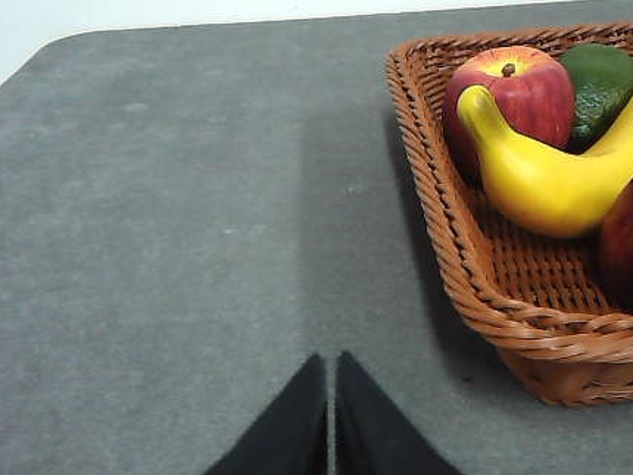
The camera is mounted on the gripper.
Operator: I wonder if pixel (605, 86) is further away from the camera than pixel (83, 41). Yes or no?
Robot: no
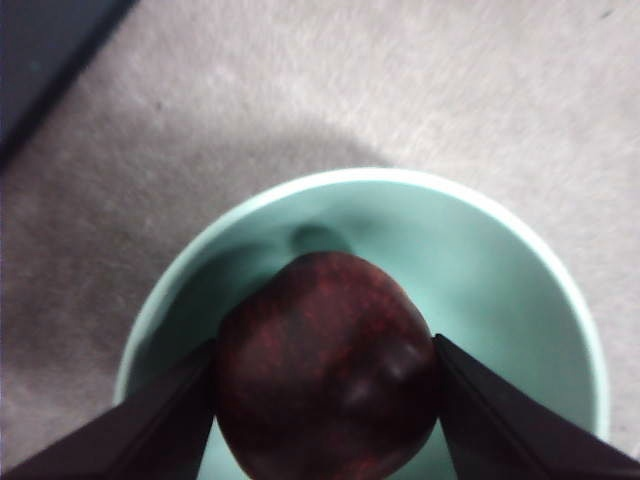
Operator: I wonder if pixel (221, 393) is further away from the camera than pixel (59, 161). Yes or no?
Robot: no
